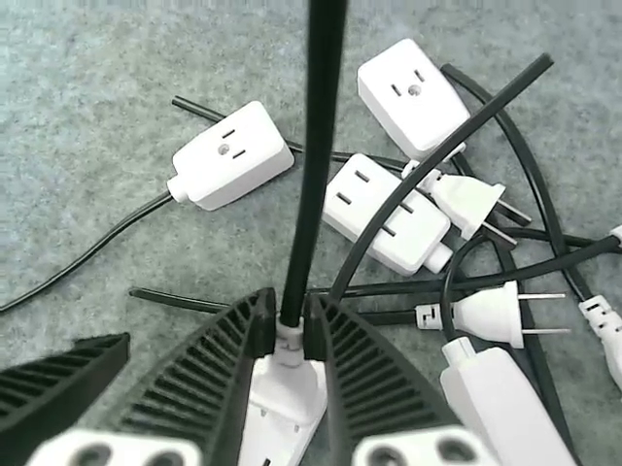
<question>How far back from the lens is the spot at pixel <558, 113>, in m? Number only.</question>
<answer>0.201</answer>
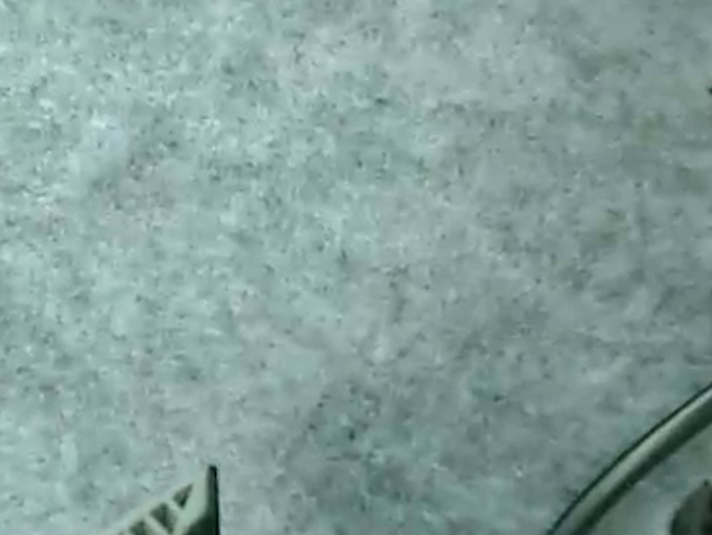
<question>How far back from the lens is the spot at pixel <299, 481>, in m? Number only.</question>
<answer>0.183</answer>
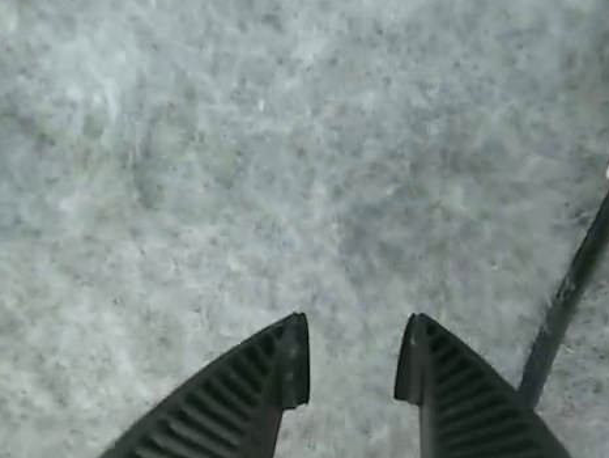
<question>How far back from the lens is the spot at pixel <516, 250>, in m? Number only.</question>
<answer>0.143</answer>
